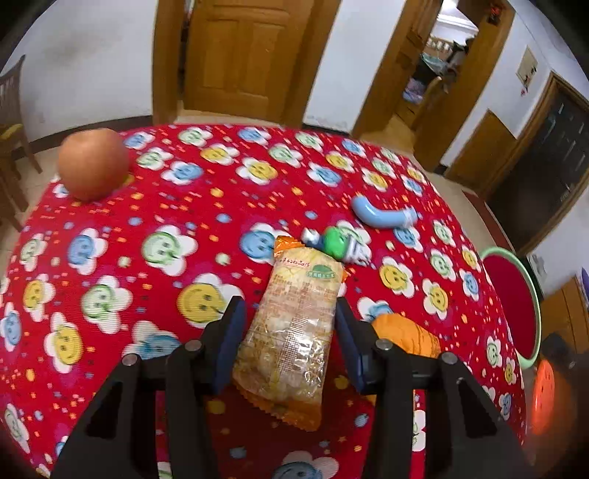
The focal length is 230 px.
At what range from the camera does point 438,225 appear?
24.3cm

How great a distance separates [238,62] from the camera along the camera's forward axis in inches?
43.98

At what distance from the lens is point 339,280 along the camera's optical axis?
5.00 inches

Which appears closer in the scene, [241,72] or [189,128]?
[189,128]

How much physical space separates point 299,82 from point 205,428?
4.833 ft

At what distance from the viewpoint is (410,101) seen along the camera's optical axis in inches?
97.93

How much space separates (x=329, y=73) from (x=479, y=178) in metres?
2.036

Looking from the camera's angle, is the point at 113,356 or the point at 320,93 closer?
the point at 113,356

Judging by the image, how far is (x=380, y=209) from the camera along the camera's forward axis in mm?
226

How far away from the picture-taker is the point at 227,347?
0.267ft

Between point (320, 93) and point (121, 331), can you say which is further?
point (320, 93)

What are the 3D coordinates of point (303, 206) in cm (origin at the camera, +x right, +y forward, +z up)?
(1.1, 19.7, 3.3)

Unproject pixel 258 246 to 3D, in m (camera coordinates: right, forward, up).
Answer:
(-0.024, 0.162, -0.002)

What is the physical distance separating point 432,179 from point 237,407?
6.968 feet

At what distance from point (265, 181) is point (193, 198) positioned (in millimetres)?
69

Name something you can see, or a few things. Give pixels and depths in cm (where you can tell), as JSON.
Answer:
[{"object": "orange crumpled wrapper", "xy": [406, 333], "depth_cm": 11.8}, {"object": "clear snack wrapper", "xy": [294, 324]}, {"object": "apple", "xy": [94, 168]}, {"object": "counter", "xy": [147, 206], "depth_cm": 15.8}]

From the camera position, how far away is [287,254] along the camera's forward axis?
0.441 feet

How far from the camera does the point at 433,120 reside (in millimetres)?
1590
